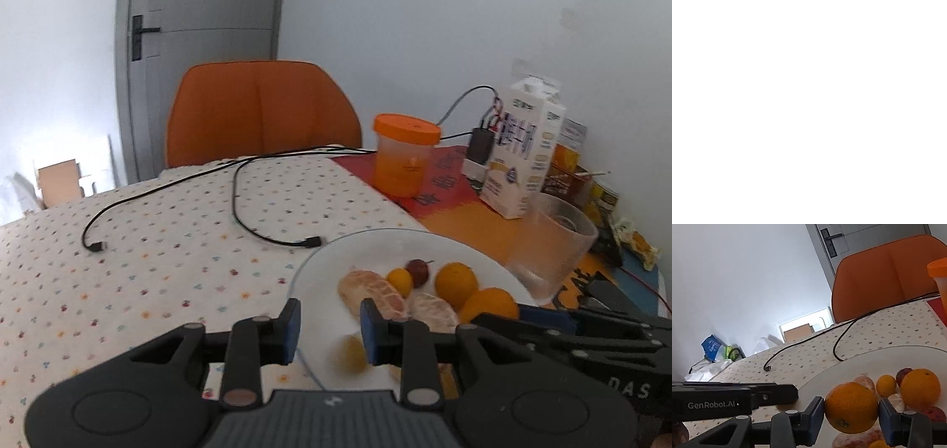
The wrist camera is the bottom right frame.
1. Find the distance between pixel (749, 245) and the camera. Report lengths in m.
It's 1.800 m away.
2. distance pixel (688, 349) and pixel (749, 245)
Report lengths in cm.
I get 131.8 cm.
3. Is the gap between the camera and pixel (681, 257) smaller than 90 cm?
No.
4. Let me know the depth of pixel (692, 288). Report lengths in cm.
Roughly 203.7 cm.
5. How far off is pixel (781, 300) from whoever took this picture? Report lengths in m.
1.917 m or so.
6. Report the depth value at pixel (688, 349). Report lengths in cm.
Somewhere near 230.5 cm.
